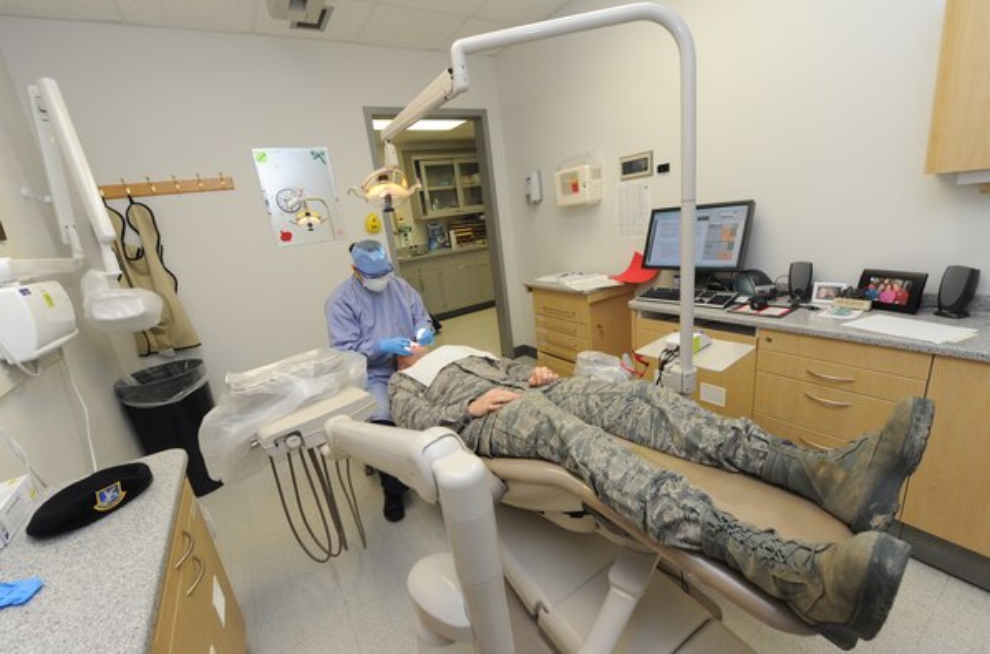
**Question:** teleop here, will the combat boot @ (816, 575) fit between the pads at 0.054 m open?
Options: Yes | No
**Answer:** No

**Question:** The black trash can is how far from the camera?
Options: 2.16 m | 1.42 m | 3.30 m
**Answer:** 2.16 m

**Question:** Counting whichever dimension is longest, which is bigger, the computer monitor or the combat boot @ (816, 575)?
Options: the computer monitor | the combat boot
**Answer:** the computer monitor

**Question:** Depth to the computer monitor, please.
Options: 2.15 m | 1.29 m
**Answer:** 2.15 m

**Question:** From where this photo was taken, how far away is the plastic barrier wrap @ (269, 405)?
Options: 1.30 m | 2.44 m
**Answer:** 1.30 m

